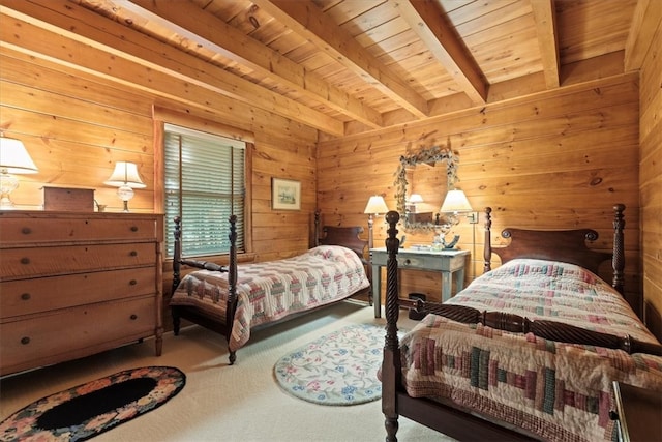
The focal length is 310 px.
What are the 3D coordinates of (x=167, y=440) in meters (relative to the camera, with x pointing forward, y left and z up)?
(1.64, 0.86, -1.16)

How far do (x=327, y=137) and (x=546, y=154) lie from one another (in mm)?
2919

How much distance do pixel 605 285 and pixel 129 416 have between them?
11.3 feet

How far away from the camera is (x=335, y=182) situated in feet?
15.7

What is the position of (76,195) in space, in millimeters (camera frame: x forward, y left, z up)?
(2387, 1958, 199)

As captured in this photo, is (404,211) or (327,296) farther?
(404,211)

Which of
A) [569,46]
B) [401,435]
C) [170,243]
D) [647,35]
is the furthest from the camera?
[170,243]

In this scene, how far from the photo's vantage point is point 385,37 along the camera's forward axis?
97.3 inches

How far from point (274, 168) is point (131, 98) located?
181 centimetres

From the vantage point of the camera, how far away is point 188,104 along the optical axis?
3.39 metres

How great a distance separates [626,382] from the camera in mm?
1019

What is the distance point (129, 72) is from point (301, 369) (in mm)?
2982

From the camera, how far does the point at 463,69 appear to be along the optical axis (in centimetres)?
272

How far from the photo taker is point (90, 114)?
9.27 ft

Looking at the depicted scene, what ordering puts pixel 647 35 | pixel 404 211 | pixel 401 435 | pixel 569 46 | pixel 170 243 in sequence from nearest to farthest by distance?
pixel 401 435, pixel 647 35, pixel 569 46, pixel 170 243, pixel 404 211

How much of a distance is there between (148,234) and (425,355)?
7.41 ft

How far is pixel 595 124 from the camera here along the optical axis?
9.47 ft

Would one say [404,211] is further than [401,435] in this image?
Yes

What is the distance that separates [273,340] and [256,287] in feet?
2.14

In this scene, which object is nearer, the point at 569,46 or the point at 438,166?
the point at 569,46

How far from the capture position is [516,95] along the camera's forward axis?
3186mm

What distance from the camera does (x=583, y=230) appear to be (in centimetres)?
286

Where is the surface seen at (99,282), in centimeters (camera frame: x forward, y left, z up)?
(226, 168, -44)
